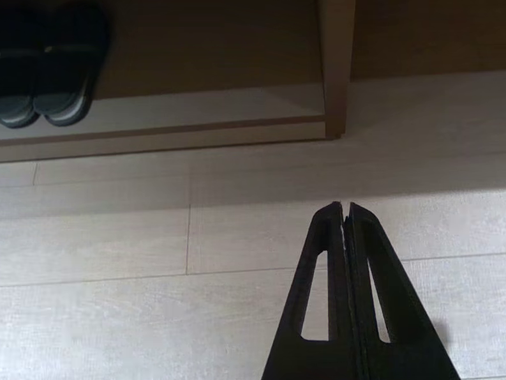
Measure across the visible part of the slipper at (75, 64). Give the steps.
Real size ≈ 10.6 cm
Edges: (40, 57), (100, 70)
Size in pixels = sqrt((100 - 40)^2 + (70 - 57)^2) = 61 px
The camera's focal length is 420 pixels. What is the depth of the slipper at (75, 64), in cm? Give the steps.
Distance = focal length * real size / size in pixels = 420 * 10.6 / 61 = 73.0 cm
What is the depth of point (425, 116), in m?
0.809
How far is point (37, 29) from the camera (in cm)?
78.5
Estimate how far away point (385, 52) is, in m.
0.867
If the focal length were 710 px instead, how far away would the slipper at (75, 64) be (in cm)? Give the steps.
Distance = focal length * real size / size in pixels = 710 * 10.6 / 61 = 123.4 cm
